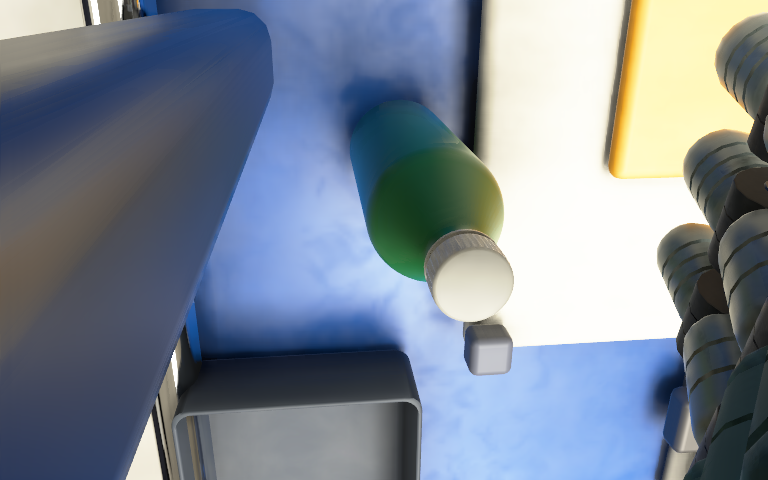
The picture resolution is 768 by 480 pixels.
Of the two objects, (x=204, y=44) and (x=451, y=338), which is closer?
(x=204, y=44)

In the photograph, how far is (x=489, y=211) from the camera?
22.4cm

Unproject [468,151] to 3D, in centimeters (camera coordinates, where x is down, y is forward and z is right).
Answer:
(-3.5, 24.6, 3.4)

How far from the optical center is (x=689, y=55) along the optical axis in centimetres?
30.2

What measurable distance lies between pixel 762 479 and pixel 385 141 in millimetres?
217

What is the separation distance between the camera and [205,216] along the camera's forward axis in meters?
0.11

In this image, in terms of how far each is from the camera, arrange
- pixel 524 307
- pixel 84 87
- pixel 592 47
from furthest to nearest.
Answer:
pixel 524 307
pixel 592 47
pixel 84 87

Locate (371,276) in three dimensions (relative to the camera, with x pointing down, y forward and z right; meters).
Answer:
(0.023, 0.383, -0.008)

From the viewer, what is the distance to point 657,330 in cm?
37.9

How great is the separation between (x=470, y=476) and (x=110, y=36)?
0.41 meters

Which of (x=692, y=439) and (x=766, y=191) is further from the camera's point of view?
(x=692, y=439)

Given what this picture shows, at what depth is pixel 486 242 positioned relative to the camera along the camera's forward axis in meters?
0.19

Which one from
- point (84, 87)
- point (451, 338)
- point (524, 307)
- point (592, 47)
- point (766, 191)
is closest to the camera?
point (84, 87)

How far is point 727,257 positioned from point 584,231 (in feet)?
0.62

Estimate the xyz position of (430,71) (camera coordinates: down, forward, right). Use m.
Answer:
(-0.093, 0.340, 0.026)

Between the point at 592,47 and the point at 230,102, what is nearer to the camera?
the point at 230,102

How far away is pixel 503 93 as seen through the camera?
0.31m

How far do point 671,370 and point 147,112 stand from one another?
1.437ft

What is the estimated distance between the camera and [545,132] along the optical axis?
12.73 inches

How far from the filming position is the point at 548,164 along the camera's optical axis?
33.0 centimetres

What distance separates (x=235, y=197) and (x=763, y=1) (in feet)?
0.95

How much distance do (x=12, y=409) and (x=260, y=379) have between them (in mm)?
334

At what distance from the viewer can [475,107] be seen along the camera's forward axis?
350 mm
